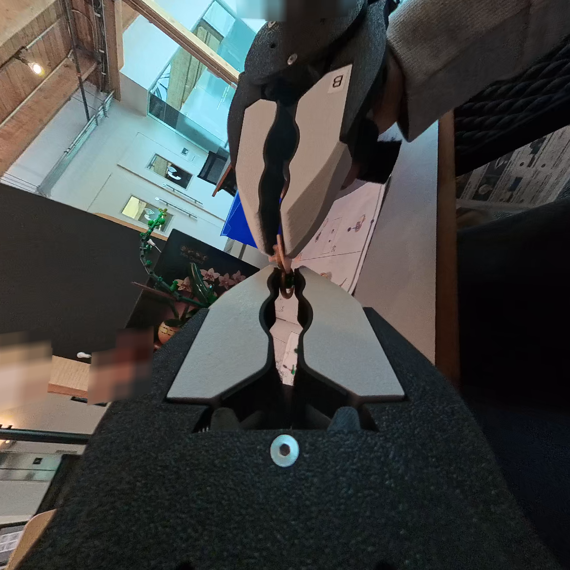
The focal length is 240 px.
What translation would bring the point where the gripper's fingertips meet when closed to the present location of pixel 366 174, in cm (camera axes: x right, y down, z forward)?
(5.0, -5.9, 0.3)

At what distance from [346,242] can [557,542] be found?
285mm

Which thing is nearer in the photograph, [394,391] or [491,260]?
[394,391]

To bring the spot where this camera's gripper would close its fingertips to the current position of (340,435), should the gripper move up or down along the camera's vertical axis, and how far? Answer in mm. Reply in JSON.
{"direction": "down", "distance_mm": 41}

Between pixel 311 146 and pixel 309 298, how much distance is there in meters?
0.072

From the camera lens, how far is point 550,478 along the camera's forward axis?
17.8 cm

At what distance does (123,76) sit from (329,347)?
6.375 meters

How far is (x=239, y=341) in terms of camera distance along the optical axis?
0.265 ft

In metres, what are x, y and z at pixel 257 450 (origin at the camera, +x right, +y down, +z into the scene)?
(-0.006, 0.034, 0.050)

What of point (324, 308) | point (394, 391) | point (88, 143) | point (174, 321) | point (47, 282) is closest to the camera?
point (394, 391)

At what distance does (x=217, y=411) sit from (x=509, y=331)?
28.7 centimetres

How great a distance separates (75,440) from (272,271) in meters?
1.784

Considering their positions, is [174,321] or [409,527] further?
[174,321]

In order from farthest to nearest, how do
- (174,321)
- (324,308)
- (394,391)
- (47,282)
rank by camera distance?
1. (47,282)
2. (174,321)
3. (324,308)
4. (394,391)

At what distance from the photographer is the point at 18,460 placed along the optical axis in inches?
172.04

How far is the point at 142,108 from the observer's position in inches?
189.10

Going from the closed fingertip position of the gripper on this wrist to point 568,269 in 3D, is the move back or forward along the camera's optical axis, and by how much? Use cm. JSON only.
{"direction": "forward", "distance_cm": 5.9}

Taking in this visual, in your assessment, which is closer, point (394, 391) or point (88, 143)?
point (394, 391)

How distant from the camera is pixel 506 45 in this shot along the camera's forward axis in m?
0.146

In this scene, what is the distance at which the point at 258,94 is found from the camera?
0.140 meters

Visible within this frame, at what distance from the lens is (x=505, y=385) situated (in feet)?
0.727

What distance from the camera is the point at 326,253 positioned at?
0.323 metres

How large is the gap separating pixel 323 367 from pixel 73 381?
1.851 ft

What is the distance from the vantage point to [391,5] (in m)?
1.224

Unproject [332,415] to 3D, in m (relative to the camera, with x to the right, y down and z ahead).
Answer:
(0.014, 0.038, 0.071)

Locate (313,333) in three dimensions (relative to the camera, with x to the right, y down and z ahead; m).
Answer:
(0.010, 0.017, 0.083)

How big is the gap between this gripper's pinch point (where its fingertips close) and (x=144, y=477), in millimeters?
112
